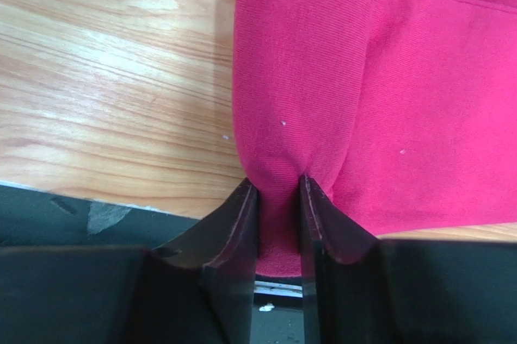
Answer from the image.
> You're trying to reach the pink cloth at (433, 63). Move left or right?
Pretty sure it's right.
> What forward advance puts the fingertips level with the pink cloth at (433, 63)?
The pink cloth at (433, 63) is 0.047 m ahead.
